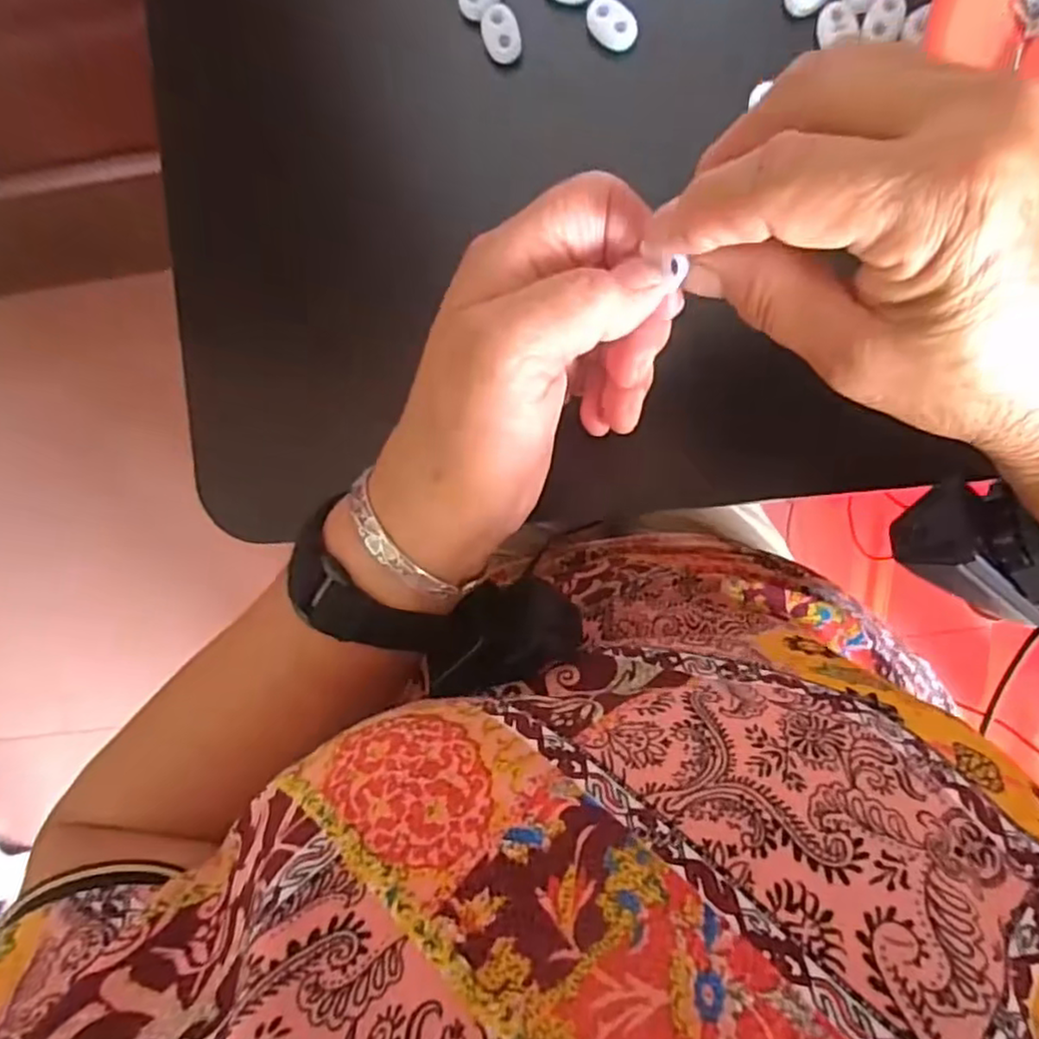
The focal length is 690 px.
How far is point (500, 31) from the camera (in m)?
0.288
